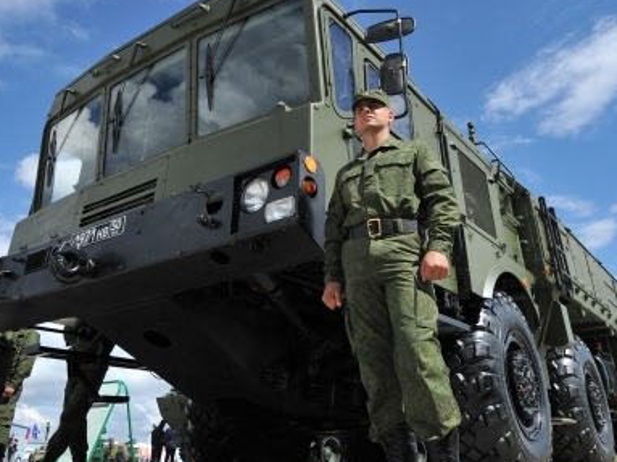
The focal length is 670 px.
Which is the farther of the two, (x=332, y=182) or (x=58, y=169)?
(x=58, y=169)

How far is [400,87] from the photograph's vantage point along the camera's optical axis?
330 cm

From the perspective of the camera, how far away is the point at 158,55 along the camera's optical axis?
4216 millimetres

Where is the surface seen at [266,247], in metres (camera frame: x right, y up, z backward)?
(-0.18, -0.07, -2.94)

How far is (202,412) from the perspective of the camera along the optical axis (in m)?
5.04

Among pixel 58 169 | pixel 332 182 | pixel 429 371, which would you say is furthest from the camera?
pixel 58 169

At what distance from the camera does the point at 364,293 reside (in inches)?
103

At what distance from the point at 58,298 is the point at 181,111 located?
128cm

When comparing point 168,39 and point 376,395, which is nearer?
point 376,395

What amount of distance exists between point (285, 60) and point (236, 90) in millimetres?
326

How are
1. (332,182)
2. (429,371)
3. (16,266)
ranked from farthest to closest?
(16,266)
(332,182)
(429,371)

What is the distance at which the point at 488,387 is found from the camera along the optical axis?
151 inches

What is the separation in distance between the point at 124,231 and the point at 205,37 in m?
1.36

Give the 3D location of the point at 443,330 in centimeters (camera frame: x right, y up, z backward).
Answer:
(75, -56, -384)

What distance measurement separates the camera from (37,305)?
3659mm

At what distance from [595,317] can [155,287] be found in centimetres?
592

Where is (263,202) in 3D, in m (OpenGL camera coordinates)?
(-0.20, 0.13, -2.94)

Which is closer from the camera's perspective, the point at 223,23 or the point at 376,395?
the point at 376,395

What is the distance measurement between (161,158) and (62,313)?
3.43ft

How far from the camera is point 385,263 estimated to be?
2558 mm

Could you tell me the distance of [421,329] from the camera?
8.13 feet

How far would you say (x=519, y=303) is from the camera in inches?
224

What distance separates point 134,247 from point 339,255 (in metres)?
1.09
